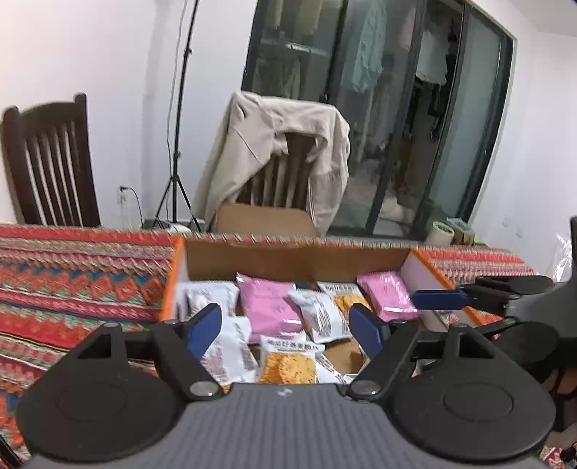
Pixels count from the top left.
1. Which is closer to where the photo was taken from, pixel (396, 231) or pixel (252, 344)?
Pixel (252, 344).
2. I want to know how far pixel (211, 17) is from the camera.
117.6 centimetres.
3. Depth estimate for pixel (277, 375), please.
20.4 centimetres.
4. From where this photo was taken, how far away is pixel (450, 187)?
219.8 centimetres.
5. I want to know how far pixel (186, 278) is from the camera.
30.2 centimetres.
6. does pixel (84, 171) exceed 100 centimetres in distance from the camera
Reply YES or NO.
NO.
